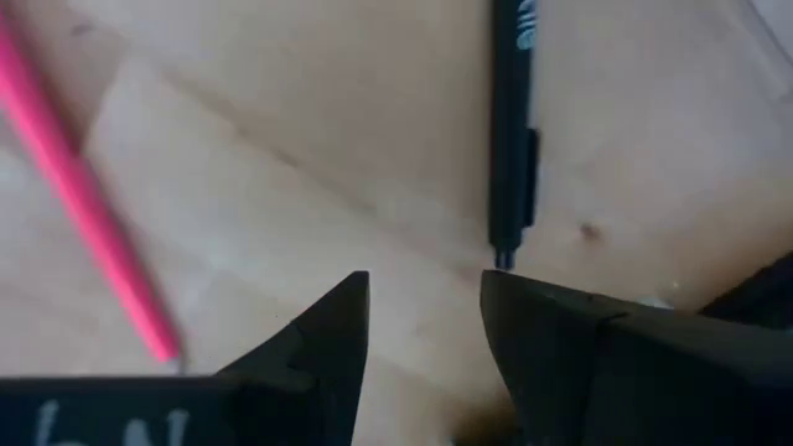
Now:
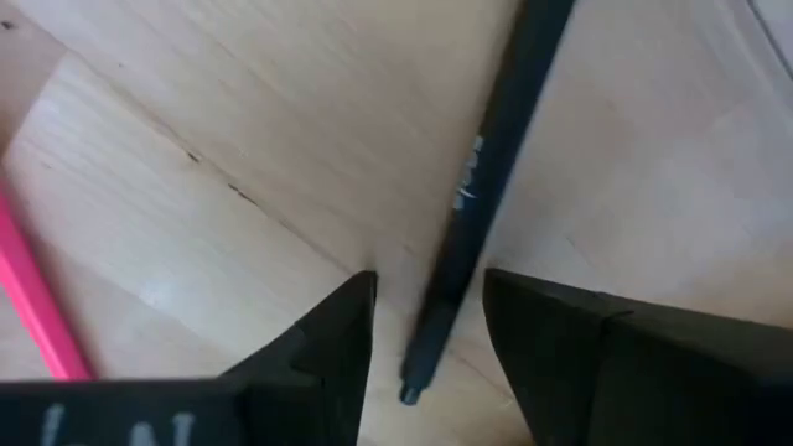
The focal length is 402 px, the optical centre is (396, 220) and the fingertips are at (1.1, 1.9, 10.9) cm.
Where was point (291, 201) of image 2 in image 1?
[330, 163]
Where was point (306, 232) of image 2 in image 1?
[345, 190]
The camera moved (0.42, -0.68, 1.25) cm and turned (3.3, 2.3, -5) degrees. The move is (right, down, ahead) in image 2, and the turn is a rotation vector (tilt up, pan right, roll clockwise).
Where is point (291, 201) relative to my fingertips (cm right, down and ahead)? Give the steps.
In image 1: (330, 163)
Lens distortion: small
Without the rotation = (330, 163) rotated by (-3.3, -2.3, 5) degrees = (318, 180)
Parallax in x = 318 − 291 = 27 px
Pixels from centre = 318 − 396 = -78 px
Depth = (focal length × move right − pixels from centre × move ahead) ÷ parallax = (402 × 0.42 − (-78) × 1.25) ÷ 27 = (168.84 − (-97.5)) ÷ 27 = 266.34 ÷ 27 = 9.9 cm
Right of the camera = (x − centre x) × depth ÷ focal length = (291 − 396) × 9.9 ÷ 402 = -2.6 cm
Down from the camera = (y − centre y) × depth ÷ focal length = (201 − 220) × 9.9 ÷ 402 = -0.5 cm
Offset = (right, down, depth) − fingertips = (-2.6, -0.5, 9.9) − (1.1, 1.9, 10.9) = (-3.7, -2.4, -1.0) cm
Is that point where the fingertips would close? no
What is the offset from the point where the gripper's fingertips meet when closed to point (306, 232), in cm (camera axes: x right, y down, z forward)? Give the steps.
In image 1: (345, 190)
Lens distortion: small
Without the rotation = (345, 190) rotated by (-3.3, -2.3, 5) degrees = (331, 208)
Parallax in x = 331 − 306 = 25 px
Pixels from centre = 331 − 396 = -65 px
Depth = (focal length × move right − pixels from centre × move ahead) ÷ parallax = (402 × 0.42 − (-65) × 1.25) ÷ 25 = (168.84 − (-81.25)) ÷ 25 = 250.09 ÷ 25 = 10.0 cm
Right of the camera = (x − centre x) × depth ÷ focal length = (306 − 396) × 10.0 ÷ 402 = -2.2 cm
Down from the camera = (y − centre y) × depth ÷ focal length = (232 − 220) × 10.0 ÷ 402 = 0.3 cm
Offset = (right, down, depth) − fingertips = (-2.2, 0.3, 10.0) − (1.1, 1.9, 10.9) = (-3.3, -1.6, -0.9) cm
Is that point where the fingertips would close? maybe
